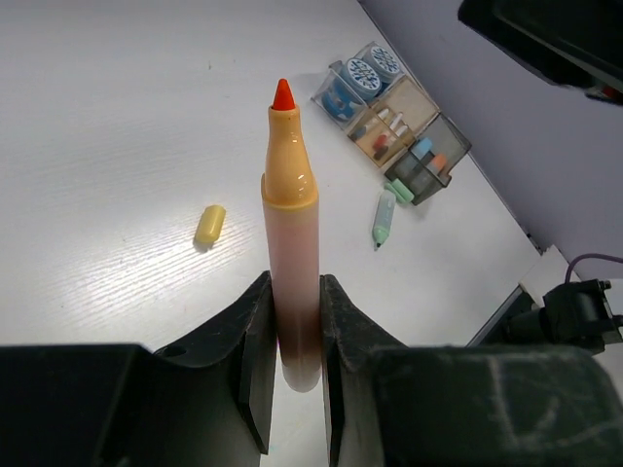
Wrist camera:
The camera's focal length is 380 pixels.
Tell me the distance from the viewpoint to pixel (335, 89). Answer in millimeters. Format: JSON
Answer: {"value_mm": 568}
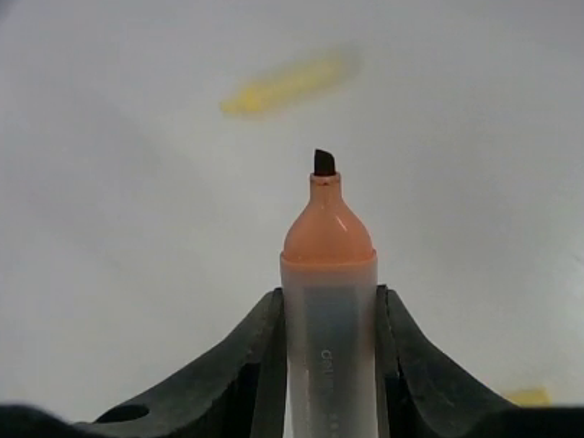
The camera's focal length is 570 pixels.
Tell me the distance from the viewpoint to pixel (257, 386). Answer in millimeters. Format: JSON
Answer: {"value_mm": 92}
